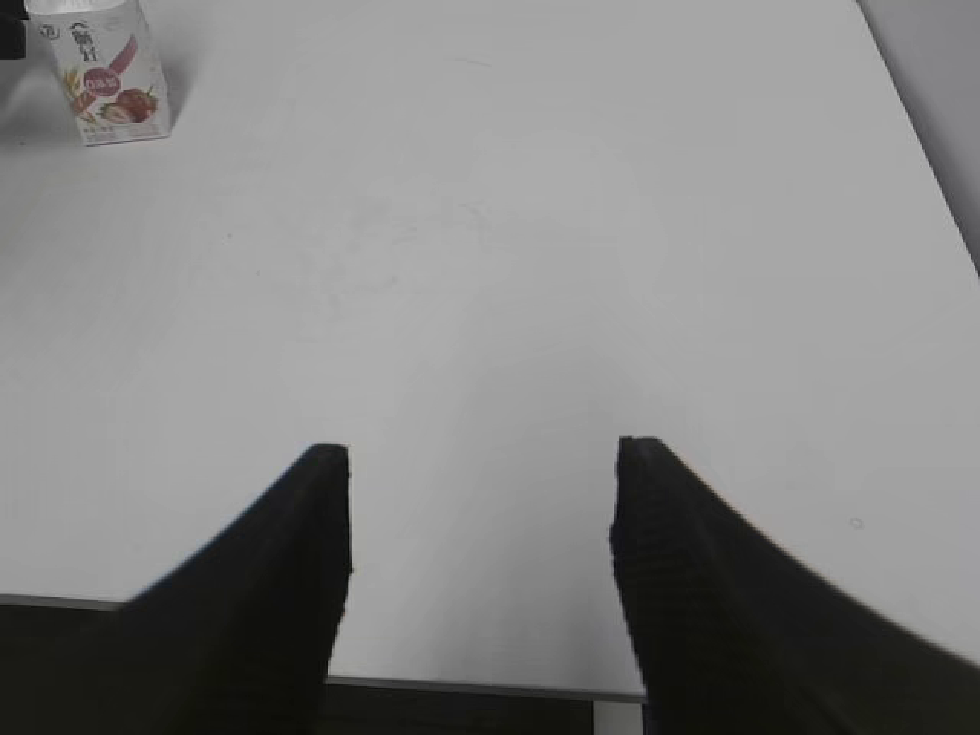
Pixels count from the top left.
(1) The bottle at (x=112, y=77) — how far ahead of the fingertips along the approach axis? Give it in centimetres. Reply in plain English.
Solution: Counting only the direction the gripper points, the bottle at (x=112, y=77) is ahead of the jaw tips by 37.1 cm.
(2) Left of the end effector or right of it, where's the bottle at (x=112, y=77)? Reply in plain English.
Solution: Horizontally, the bottle at (x=112, y=77) is offset from the gripper to the left.
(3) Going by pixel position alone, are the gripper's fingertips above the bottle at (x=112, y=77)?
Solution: No.
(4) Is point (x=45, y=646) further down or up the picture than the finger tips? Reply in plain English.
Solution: Point (x=45, y=646) is further down in the picture.
